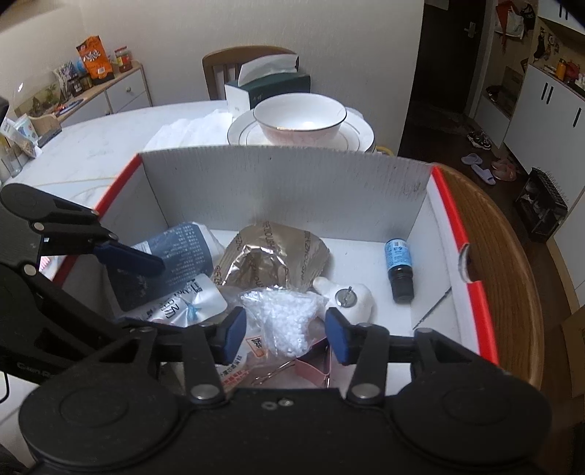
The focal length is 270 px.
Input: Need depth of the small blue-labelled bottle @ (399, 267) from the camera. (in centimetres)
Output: about 24.1 centimetres
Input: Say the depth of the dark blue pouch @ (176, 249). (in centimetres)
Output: about 22.0 centimetres
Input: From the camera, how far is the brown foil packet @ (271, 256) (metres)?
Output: about 0.215 metres
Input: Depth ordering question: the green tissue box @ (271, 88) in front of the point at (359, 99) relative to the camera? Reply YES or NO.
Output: YES
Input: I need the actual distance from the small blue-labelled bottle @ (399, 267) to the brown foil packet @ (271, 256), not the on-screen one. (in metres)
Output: about 0.121 metres
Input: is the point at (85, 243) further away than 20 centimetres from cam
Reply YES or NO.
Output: NO
